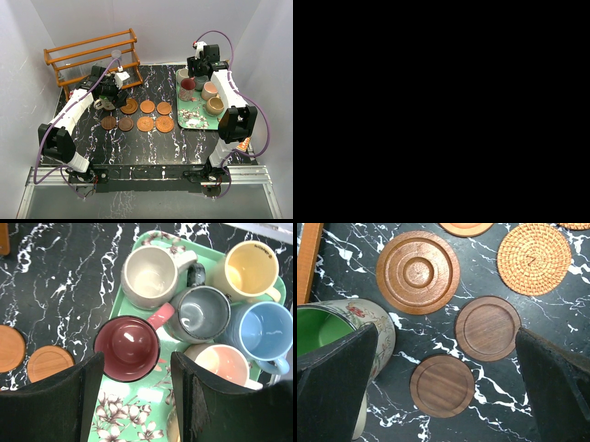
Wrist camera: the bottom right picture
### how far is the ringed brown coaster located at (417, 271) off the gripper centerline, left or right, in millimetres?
left 40

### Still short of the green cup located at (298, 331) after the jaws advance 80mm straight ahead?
no

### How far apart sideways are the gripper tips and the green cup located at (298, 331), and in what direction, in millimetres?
left 156

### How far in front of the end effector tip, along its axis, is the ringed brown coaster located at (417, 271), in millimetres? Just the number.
147

